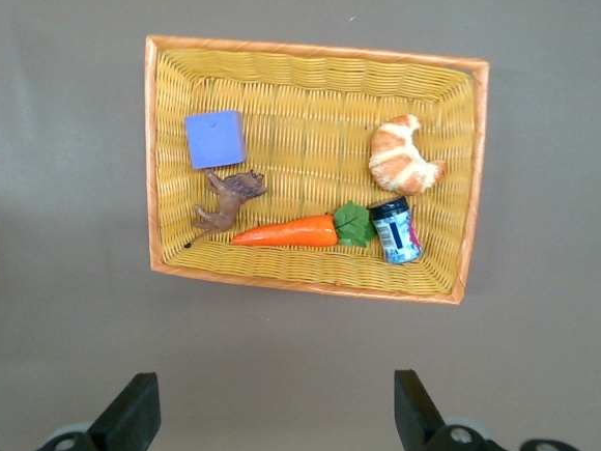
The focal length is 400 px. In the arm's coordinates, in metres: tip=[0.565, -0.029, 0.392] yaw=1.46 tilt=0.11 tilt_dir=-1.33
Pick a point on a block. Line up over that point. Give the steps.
Block: at (216, 140)
Where the gripper would land: (321, 235)
Error right in the picture ≈ -0.122 m
Error up in the picture ≈ 0.117 m
Picture right, in the arm's axes = (cos(yaw), sin(yaw)) = (cos(1.46), sin(1.46)) = (0.111, 0.994)
Picture up, in the arm's axes = (-sin(yaw), cos(yaw)) = (-0.994, 0.111)
Move = error right × picture right + error up × picture up = -0.122 × (0.111, 0.994) + 0.117 × (-0.994, 0.111) = (-0.130, -0.108) m
Goal = tip + move = (0.565, -0.029) + (-0.130, -0.108) = (0.435, -0.137) m
Length of the move = √((-0.130)² + (-0.108)²) = 0.169 m
Lined up before moving (within 0.02 m)? 0.169 ≥ 0.02, so no
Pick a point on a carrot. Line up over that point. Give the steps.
Carrot: at (315, 229)
Where the gripper would land: (321, 235)
Error right in the picture ≈ -0.007 m
Error up in the picture ≈ 0.007 m
Picture right, in the arm's axes = (cos(yaw), sin(yaw)) = (cos(1.46), sin(1.46)) = (0.111, 0.994)
Picture up, in the arm's axes = (-sin(yaw), cos(yaw)) = (-0.994, 0.111)
Move = error right × picture right + error up × picture up = -0.007 × (0.111, 0.994) + 0.007 × (-0.994, 0.111) = (-0.008, -0.006) m
Goal = tip + move = (0.565, -0.029) + (-0.008, -0.006) = (0.557, -0.035) m
Length of the move = √((-0.008)² + (-0.006)²) = 0.010 m
Lined up before moving (within 0.02 m)? 0.010 < 0.02, so yes
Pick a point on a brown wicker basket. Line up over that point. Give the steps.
Brown wicker basket: at (313, 104)
Where the gripper would land: (321, 235)
Error right in the picture ≈ -0.011 m
Error up in the picture ≈ 0.166 m
Picture right, in the arm's axes = (cos(yaw), sin(yaw)) = (cos(1.46), sin(1.46)) = (0.111, 0.994)
Picture up, in the arm's axes = (-sin(yaw), cos(yaw)) = (-0.994, 0.111)
Move = error right × picture right + error up × picture up = -0.011 × (0.111, 0.994) + 0.166 × (-0.994, 0.111) = (-0.166, 0.007) m
Goal = tip + move = (0.565, -0.029) + (-0.166, 0.007) = (0.399, -0.022) m
Length of the move = √((-0.166)² + 0.007²) = 0.166 m
Lined up before moving (within 0.02 m)? 0.166 ≥ 0.02, so no
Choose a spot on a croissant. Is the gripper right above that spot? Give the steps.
Croissant: at (398, 167)
Where the gripper would land: (321, 235)
Error right in the picture ≈ 0.093 m
Error up in the picture ≈ 0.085 m
Picture right, in the arm's axes = (cos(yaw), sin(yaw)) = (cos(1.46), sin(1.46)) = (0.111, 0.994)
Picture up, in the arm's axes = (-sin(yaw), cos(yaw)) = (-0.994, 0.111)
Move = error right × picture right + error up × picture up = 0.093 × (0.111, 0.994) + 0.085 × (-0.994, 0.111) = (-0.074, 0.102) m
Goal = tip + move = (0.565, -0.029) + (-0.074, 0.102) = (0.491, 0.073) m
Length of the move = √((-0.074)² + 0.102²) = 0.126 m
Lined up (within 0.02 m)? 0.126 ≥ 0.02, so no
